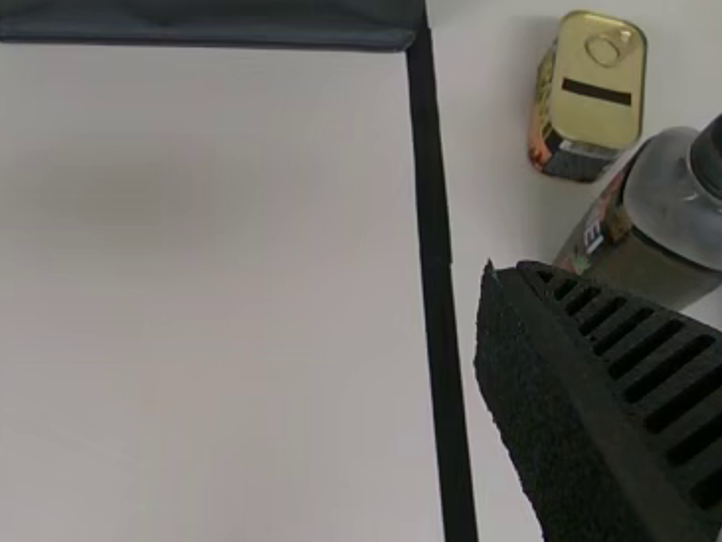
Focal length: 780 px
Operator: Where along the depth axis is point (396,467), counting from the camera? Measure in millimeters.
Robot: 435
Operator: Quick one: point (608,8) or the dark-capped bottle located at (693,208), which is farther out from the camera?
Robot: point (608,8)
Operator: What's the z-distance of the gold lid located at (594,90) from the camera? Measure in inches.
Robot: 19.4
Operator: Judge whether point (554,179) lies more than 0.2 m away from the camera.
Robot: Yes.
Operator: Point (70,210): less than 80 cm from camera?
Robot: Yes.
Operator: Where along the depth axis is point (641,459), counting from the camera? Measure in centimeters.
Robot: 7.7
